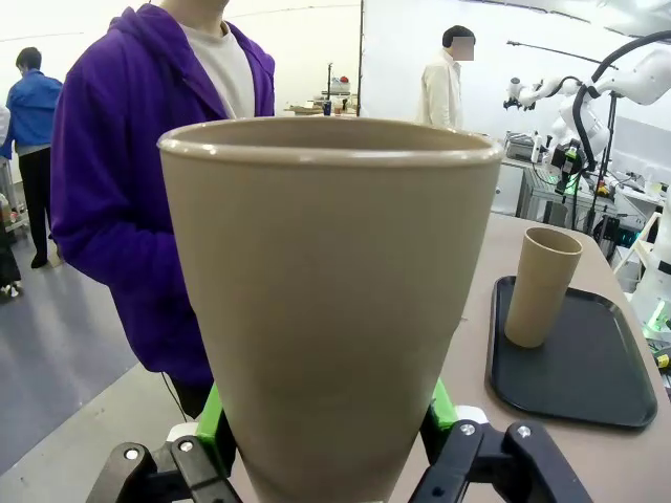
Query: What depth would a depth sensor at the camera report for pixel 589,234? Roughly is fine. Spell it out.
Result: One hundred seventy-nine centimetres
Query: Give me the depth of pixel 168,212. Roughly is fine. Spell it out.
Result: Fifty-three centimetres
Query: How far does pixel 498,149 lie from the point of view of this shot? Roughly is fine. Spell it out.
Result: Six centimetres
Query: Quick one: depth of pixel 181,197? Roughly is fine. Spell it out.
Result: Six centimetres
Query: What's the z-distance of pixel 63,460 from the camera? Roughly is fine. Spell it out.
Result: One hundred eleven centimetres
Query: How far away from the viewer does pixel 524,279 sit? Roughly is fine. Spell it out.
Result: Forty-six centimetres
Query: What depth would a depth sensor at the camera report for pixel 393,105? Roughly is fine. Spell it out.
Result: Three hundred ninety-six centimetres
